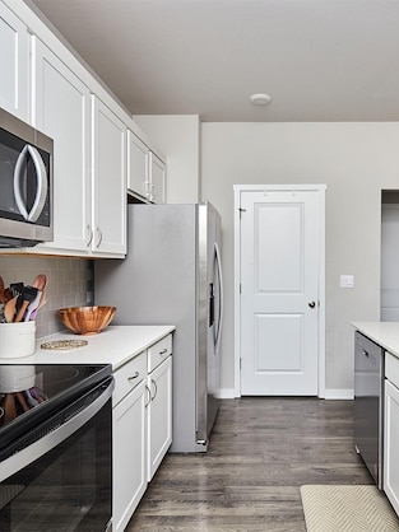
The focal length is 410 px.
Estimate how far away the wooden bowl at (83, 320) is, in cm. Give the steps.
Edges: (57, 314), (115, 312)
True size ≈ 34.4 cm
Apparent size = √((115 − 57)² + (314 − 312)²) = 58 px
Distance from the camera = focal length × true size / apparent size = 410 × 34.4 / 58 = 243.2 cm
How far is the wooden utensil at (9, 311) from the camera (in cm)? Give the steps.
Edges: (10, 299), (9, 323)
True size ≈ 10.3 cm
Apparent size = √((10 − 9)² + (323 − 299)²) = 24 px
Distance from the camera = focal length × true size / apparent size = 410 × 10.3 / 24 = 176.0 cm
